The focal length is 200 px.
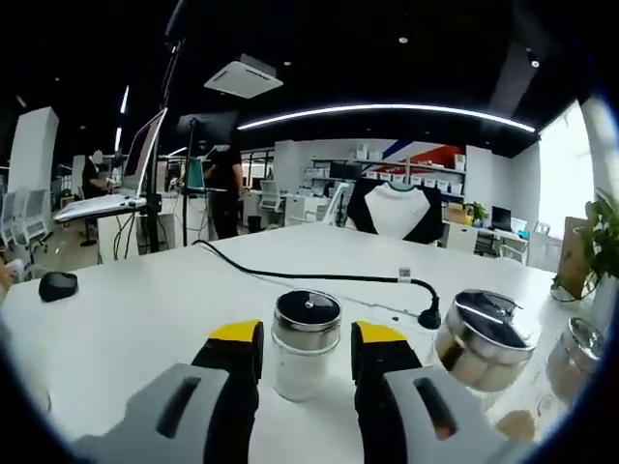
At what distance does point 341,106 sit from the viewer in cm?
321.4

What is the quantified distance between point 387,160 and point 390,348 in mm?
5293

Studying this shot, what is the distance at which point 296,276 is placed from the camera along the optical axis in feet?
1.06

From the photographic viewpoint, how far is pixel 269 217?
387.4 cm

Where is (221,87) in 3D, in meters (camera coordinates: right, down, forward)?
(-1.341, -2.262, 2.400)

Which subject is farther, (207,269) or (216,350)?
(207,269)

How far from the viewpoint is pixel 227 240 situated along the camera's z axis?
0.56 meters

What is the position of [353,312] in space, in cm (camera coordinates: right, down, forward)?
(6.6, 11.4, 26.6)

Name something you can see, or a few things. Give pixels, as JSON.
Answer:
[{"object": "black cable", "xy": [319, 277]}]

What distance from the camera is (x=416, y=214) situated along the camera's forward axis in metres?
0.83

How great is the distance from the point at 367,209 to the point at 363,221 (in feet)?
0.21

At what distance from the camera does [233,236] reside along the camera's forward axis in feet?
6.63

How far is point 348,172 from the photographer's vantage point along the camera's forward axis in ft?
11.46

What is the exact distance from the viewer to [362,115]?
13.915 feet

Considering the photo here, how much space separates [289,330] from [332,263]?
357mm

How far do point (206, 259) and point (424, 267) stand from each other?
0.53 m

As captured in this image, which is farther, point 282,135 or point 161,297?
point 282,135

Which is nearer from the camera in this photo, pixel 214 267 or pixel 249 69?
pixel 214 267
